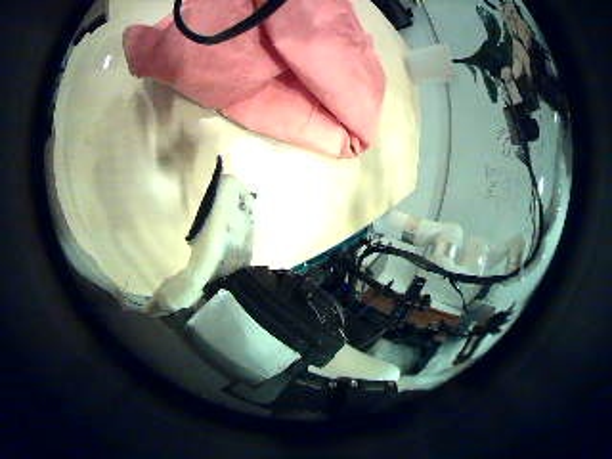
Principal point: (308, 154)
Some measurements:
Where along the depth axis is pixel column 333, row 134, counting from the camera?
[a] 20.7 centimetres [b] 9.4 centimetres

a

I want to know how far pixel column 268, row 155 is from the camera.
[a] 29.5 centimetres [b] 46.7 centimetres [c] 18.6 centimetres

c

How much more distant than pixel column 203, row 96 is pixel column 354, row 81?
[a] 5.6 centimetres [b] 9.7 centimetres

b

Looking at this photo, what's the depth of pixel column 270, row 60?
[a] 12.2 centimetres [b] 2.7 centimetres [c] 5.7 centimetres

a

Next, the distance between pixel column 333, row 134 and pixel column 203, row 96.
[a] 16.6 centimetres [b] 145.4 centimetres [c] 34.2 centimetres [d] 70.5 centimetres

a

